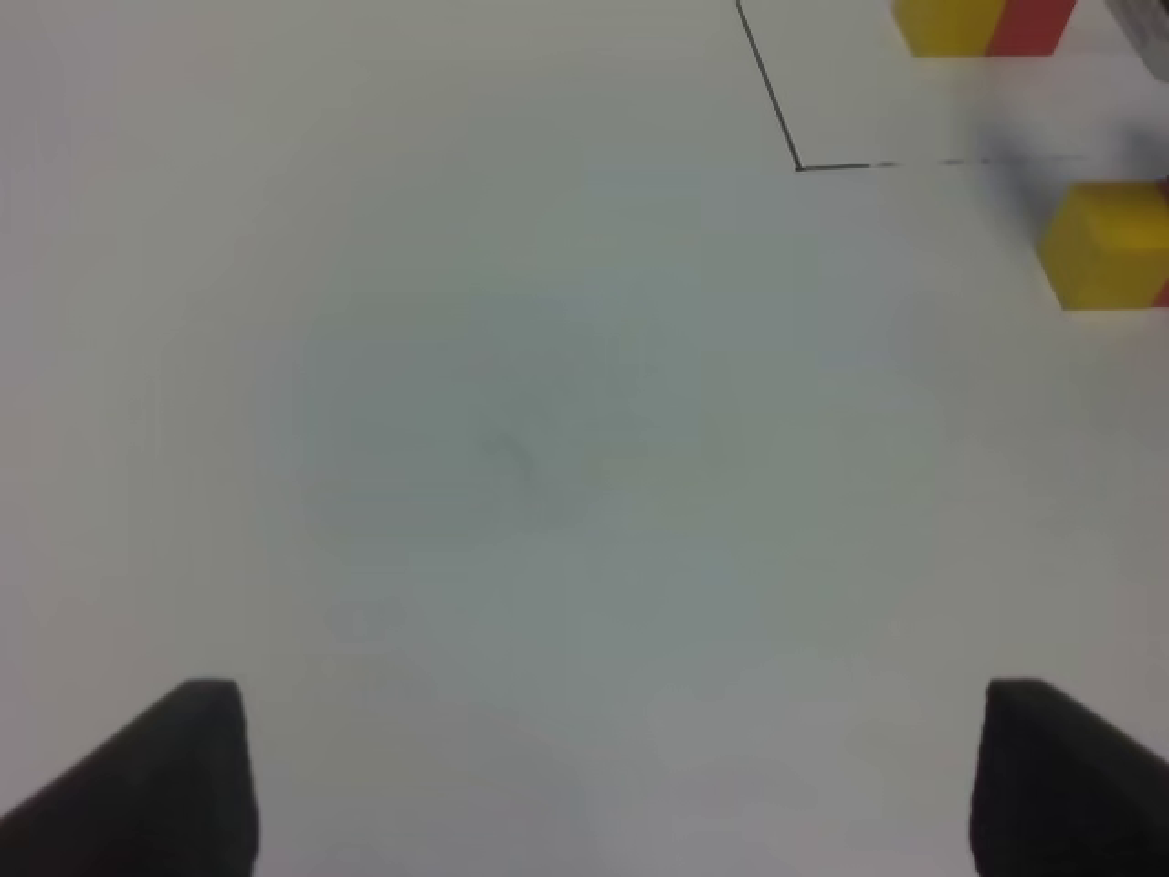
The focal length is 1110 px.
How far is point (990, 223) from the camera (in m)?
0.517
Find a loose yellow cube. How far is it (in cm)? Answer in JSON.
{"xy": [1105, 243], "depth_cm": 46.1}
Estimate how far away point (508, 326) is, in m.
0.474
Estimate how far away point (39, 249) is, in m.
0.492
